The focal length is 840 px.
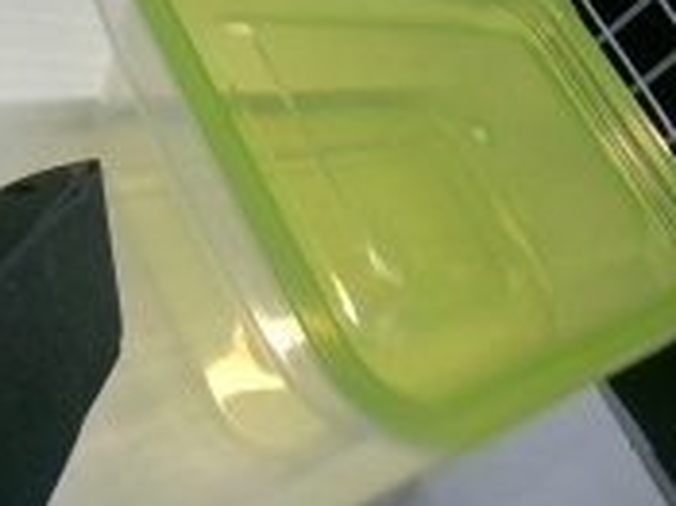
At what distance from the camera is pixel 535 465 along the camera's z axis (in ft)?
1.701

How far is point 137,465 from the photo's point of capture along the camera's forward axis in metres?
0.356

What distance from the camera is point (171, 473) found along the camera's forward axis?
36.2cm

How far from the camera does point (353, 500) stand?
41.4 cm

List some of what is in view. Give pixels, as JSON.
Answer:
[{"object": "box", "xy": [403, 183]}]

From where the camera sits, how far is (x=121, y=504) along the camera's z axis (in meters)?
0.344

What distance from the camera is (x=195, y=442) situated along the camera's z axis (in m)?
0.376

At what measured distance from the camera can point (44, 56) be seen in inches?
17.26

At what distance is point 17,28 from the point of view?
43.7cm
